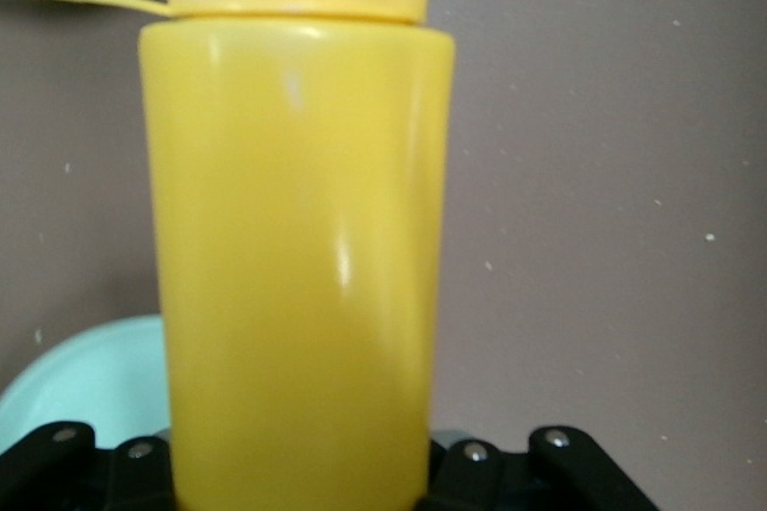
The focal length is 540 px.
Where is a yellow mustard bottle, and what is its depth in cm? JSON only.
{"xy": [296, 79], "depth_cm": 7.2}
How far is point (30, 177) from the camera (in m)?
0.279
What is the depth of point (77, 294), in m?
0.281
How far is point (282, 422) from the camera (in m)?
0.079
